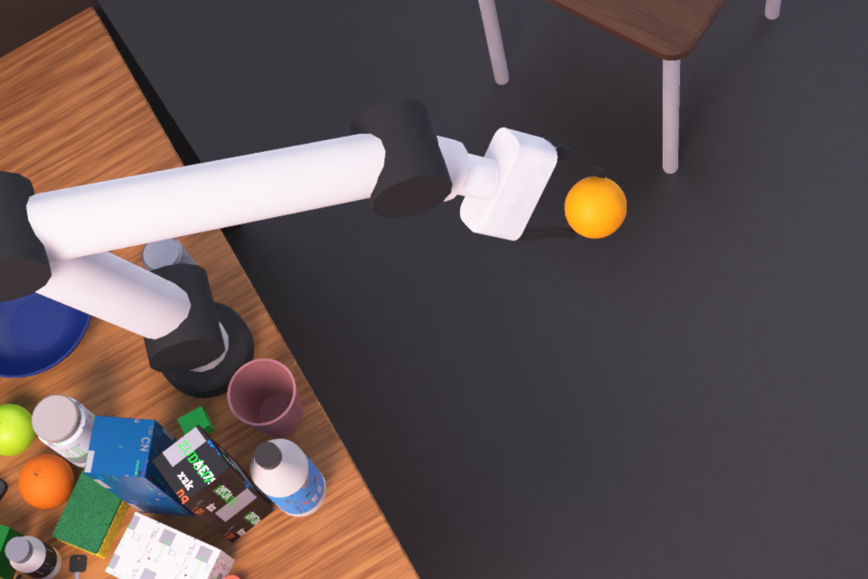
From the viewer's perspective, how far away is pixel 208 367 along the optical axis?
194.4 cm

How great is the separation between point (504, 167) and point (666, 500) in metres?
1.063

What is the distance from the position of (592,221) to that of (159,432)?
578 millimetres

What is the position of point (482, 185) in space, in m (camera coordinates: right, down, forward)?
(0.056, -0.121, 1.785)

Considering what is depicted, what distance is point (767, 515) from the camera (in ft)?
8.656

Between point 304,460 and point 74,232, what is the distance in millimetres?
407

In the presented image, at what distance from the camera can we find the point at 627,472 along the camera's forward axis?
2698 millimetres

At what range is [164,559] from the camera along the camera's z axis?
183.7 centimetres

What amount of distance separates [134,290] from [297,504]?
0.331 metres

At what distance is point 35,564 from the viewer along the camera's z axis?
1859 millimetres

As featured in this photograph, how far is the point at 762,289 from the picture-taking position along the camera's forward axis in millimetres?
2784

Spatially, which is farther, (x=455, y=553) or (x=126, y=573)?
(x=455, y=553)

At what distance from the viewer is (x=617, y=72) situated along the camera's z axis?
9.777 feet

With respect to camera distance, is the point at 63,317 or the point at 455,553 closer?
the point at 63,317

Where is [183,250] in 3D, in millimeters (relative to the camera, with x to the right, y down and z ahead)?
(-312, -49, 1912)

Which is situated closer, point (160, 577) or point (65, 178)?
point (160, 577)

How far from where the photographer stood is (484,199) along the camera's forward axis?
1.810 metres
